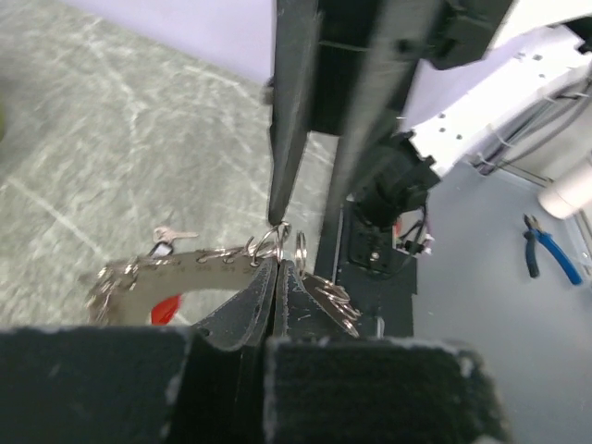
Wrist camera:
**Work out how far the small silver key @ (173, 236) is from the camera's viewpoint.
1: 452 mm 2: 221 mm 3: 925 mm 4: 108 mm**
1

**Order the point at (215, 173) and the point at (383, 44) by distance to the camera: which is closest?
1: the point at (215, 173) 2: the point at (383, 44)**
2

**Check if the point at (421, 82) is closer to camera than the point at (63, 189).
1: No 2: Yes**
1

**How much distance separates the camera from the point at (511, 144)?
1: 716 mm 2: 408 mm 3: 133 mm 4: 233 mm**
1

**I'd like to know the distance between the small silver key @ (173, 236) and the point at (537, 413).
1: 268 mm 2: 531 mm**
2

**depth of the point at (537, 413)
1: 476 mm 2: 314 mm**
1

